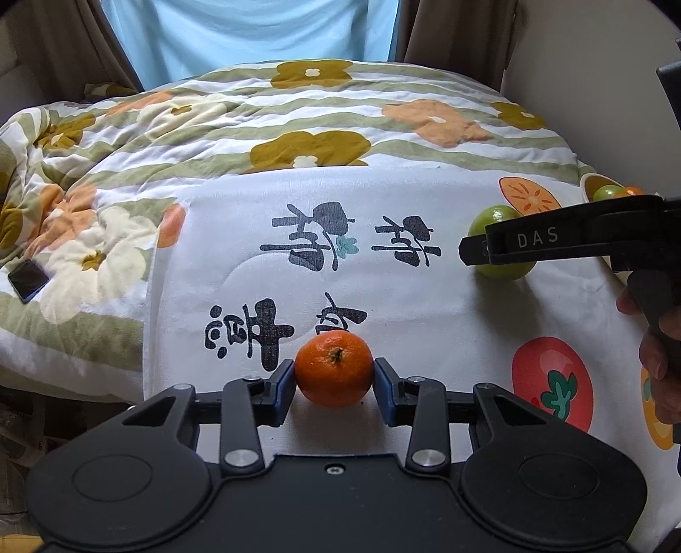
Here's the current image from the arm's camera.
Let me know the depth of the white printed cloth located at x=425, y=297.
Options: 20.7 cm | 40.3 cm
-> 20.7 cm
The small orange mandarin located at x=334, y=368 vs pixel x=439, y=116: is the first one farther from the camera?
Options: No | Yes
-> No
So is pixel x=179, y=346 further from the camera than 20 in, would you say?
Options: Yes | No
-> No
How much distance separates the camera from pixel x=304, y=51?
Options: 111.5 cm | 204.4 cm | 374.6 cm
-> 111.5 cm
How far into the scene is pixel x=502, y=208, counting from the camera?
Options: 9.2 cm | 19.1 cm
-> 19.1 cm
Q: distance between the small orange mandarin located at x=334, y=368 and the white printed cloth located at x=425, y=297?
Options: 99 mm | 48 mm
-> 99 mm
